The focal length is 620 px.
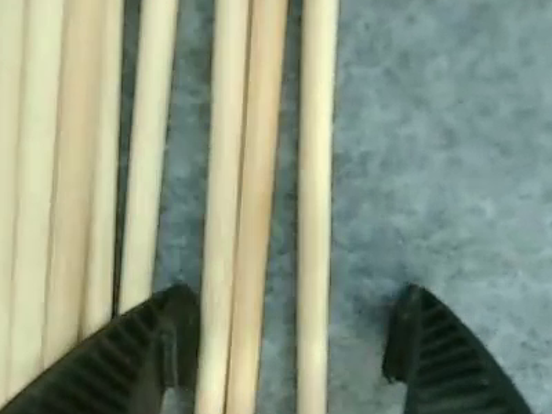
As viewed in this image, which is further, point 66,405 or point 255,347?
point 255,347

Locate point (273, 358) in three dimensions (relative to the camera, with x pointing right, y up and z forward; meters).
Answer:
(-0.001, -0.033, 0.138)

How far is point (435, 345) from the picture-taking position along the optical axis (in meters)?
0.104

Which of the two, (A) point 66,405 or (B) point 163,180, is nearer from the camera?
(A) point 66,405

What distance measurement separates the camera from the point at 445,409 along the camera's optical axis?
3.65 inches

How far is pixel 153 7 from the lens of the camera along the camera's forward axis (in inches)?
4.44

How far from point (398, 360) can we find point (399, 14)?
6.3cm

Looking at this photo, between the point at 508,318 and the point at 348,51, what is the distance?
0.065 m

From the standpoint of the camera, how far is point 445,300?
133 millimetres

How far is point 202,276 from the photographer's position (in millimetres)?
130

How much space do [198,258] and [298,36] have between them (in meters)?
0.051

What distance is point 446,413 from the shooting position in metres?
0.092

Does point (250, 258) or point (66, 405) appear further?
point (250, 258)

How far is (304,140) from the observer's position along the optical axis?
0.119 meters

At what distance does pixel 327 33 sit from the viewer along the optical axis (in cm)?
11.3

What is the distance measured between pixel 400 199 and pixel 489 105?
0.95 inches

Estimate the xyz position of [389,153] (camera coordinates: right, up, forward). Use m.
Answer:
(0.022, 0.010, 0.123)

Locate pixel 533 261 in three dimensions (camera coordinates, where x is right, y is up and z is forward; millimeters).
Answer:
(52, -11, 131)

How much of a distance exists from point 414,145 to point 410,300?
0.030 m

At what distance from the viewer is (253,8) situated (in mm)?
115
